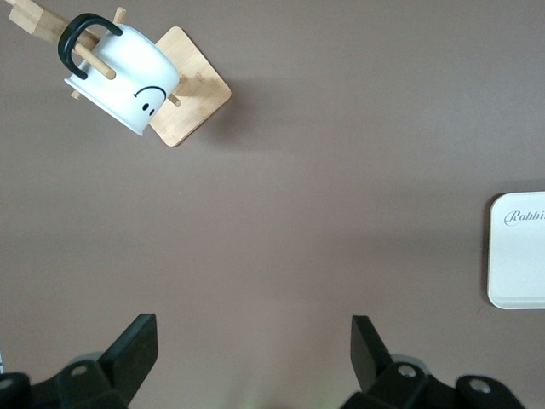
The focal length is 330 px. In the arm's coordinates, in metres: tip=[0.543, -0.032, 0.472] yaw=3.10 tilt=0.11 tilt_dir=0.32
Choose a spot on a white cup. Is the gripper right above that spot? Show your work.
White cup: at (146, 78)
Going straight down, the gripper lands at: (295, 208)
Gap right in the picture ≈ -0.145 m
Gap up in the picture ≈ 0.178 m
Picture right, in the arm's axes = (cos(yaw), sin(yaw)) = (cos(3.10), sin(3.10)) = (-0.999, 0.042)
Picture up, in the arm's axes = (-sin(yaw), cos(yaw)) = (-0.042, -0.999)
Move = gap right × picture right + gap up × picture up = -0.145 × (-0.999, 0.042) + 0.178 × (-0.042, -0.999) = (0.137, -0.184) m
Target = tip + move = (0.543, -0.032) + (0.137, -0.184) = (0.680, -0.216) m
Distance to move = √(0.137² + (-0.184)²) = 0.229 m
Lined up (within 0.02 m)? 0.229 ≥ 0.02, so no
